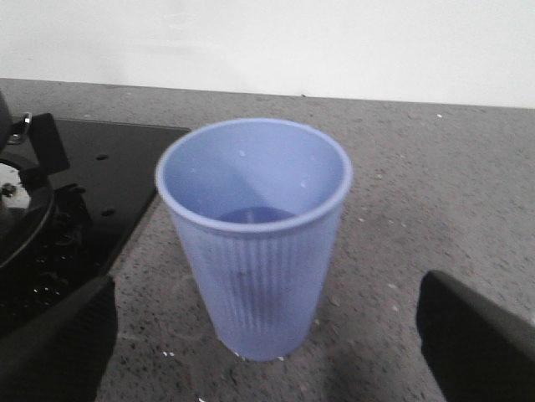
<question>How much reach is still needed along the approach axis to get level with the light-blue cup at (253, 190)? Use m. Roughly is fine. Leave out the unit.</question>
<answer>0.12</answer>
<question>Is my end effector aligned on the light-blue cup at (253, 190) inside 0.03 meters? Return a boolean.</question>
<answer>True</answer>
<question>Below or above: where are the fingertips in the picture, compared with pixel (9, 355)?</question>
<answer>Above</answer>
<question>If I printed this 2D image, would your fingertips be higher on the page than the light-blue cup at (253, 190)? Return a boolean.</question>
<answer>False</answer>
